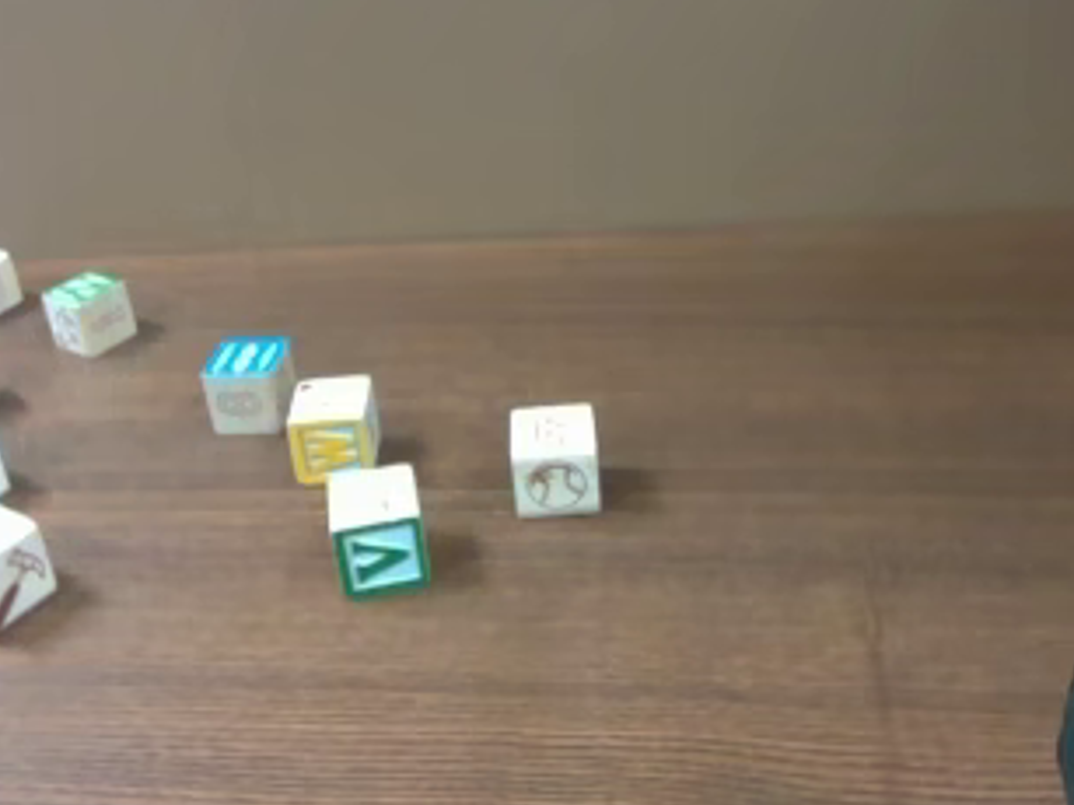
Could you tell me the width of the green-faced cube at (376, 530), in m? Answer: 0.028 metres
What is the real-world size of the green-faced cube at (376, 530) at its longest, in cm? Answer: 4.0 centimetres
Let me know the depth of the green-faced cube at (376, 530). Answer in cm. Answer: 36.9 centimetres
